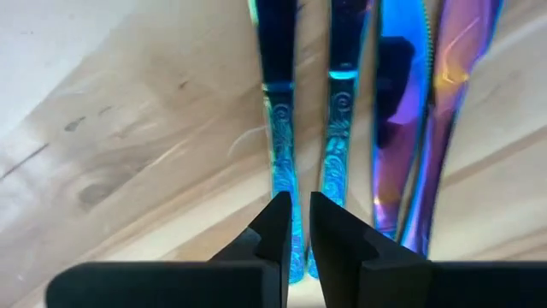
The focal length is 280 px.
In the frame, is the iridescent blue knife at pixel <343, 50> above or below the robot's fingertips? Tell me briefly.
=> In the frame, the iridescent blue knife at pixel <343, 50> is above the robot's fingertips.
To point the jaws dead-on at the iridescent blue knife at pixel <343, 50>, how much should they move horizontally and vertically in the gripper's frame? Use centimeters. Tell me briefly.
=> Move 1.4 centimeters right and 5.7 centimeters up.
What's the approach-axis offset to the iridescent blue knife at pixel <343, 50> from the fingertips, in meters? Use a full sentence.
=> The forward distance from the fingertips along the gripper's axis to the iridescent blue knife at pixel <343, 50> is 0.008 meters.
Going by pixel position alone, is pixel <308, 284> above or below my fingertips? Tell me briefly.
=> Pixel <308, 284> appears below the fingertips in the picture.
